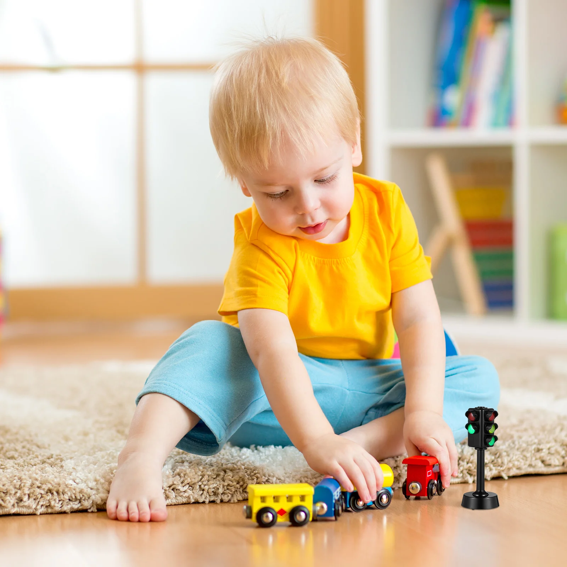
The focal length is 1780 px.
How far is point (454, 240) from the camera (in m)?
3.452
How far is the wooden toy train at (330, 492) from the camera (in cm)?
163.4
